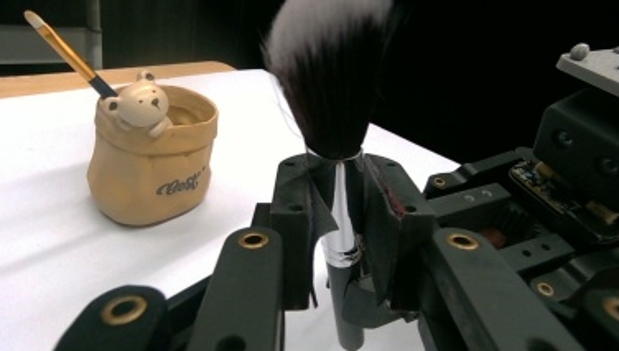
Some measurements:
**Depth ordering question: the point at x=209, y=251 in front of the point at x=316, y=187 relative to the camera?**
no

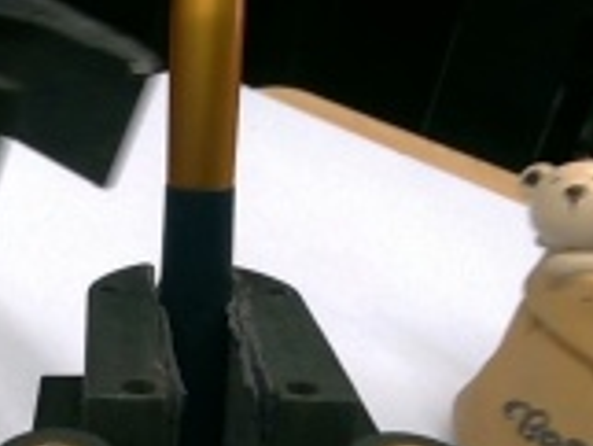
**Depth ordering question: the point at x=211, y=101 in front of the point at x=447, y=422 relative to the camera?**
yes

